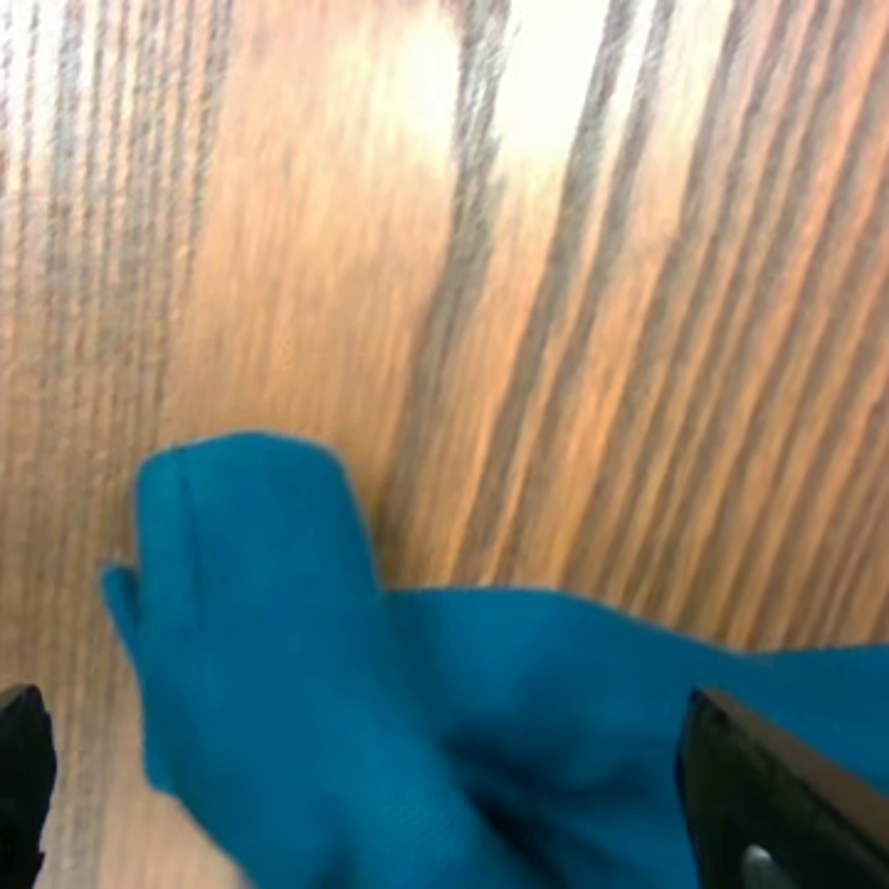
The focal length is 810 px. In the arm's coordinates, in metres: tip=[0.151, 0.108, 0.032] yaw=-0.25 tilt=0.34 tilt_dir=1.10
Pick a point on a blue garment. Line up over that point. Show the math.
Blue garment: pixel (411, 739)
Going straight down, the gripper lands at: (358, 697)
Error right in the image: about 0.006 m
Error up in the image: about -0.005 m
Image right, in the arm's axes = (cos(yaw), sin(yaw)) = (cos(-0.25), sin(-0.25)) = (0.969, -0.247)
Image up, in the arm's axes = (-sin(yaw), cos(yaw)) = (0.247, 0.969)
Move = error right * image right + error up * image up = 0.006 * (0.969, -0.247) + (-0.005) * (0.247, 0.969) = (0.005, -0.006) m
Goal = tip + move = (0.151, 0.108) + (0.005, -0.006) = (0.156, 0.102) m
Length of the move = sqrt(0.005^2 + (-0.006)^2) = 0.008 m
Lined up before the move (within 0.02 m)? 0.008 < 0.02, so yes
